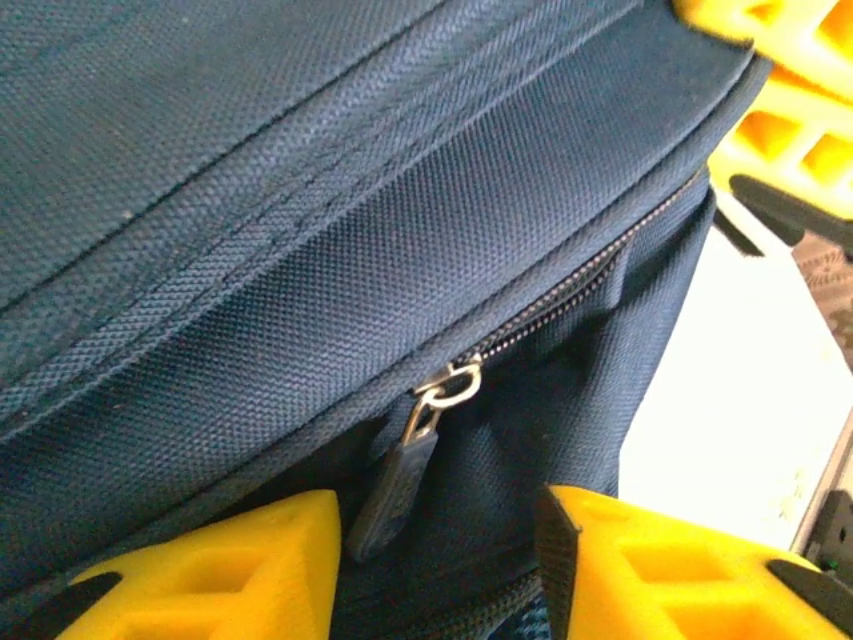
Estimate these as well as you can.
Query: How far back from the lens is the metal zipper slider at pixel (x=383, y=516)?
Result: The camera is separated from the metal zipper slider by 9.3 centimetres.
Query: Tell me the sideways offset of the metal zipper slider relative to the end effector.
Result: For the fingers to line up with the metal zipper slider, the hand should shift 1.0 centimetres to the left.
